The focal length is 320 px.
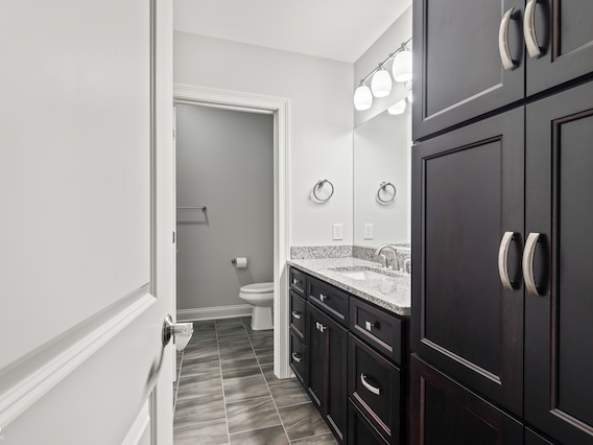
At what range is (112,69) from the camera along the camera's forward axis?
43 centimetres

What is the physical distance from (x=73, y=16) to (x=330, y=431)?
210 centimetres

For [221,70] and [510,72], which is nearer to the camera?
[510,72]

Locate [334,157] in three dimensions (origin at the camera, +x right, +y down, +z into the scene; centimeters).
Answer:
(32, -54, 265)

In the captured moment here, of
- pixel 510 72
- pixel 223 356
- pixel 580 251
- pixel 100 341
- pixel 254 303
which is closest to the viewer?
pixel 100 341

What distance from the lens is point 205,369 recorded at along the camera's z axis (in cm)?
261

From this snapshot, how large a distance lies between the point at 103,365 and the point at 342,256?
92.1 inches

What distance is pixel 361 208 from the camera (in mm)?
2592

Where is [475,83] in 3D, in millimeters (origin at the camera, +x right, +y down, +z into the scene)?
(467, -363, 823)

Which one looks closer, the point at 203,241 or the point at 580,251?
the point at 580,251

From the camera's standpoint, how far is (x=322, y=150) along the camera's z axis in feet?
8.60

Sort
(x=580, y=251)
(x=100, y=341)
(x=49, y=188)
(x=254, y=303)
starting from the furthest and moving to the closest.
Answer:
(x=254, y=303), (x=580, y=251), (x=100, y=341), (x=49, y=188)

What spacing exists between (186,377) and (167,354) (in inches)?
78.4

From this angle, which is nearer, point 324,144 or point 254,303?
point 324,144

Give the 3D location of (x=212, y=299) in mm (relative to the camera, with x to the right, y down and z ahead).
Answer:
(-1002, 920, 3882)

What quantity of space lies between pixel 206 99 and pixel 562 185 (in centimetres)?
227

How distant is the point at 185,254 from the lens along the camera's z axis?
3.78 m

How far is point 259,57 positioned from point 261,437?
2.56 metres

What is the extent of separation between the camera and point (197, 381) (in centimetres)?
241

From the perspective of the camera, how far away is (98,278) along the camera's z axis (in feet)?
1.27

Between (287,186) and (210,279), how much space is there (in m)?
1.92

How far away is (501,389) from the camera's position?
726 millimetres

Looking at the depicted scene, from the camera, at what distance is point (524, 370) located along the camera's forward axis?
673 mm
